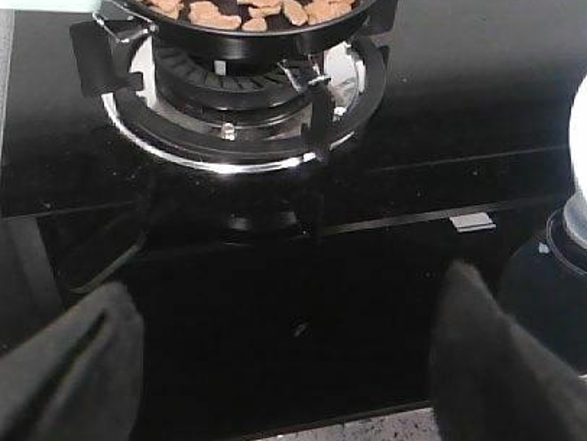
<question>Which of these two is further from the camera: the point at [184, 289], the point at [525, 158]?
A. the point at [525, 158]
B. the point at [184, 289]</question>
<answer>A. the point at [525, 158]</answer>
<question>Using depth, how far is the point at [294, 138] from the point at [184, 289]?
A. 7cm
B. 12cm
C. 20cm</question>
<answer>B. 12cm</answer>
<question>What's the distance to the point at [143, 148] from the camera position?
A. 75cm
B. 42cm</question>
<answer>B. 42cm</answer>
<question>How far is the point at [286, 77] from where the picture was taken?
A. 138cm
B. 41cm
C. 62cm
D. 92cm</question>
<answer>B. 41cm</answer>
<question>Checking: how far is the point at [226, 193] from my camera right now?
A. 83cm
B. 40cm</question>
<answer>B. 40cm</answer>
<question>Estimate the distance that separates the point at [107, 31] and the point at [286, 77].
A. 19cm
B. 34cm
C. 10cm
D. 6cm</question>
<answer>C. 10cm</answer>
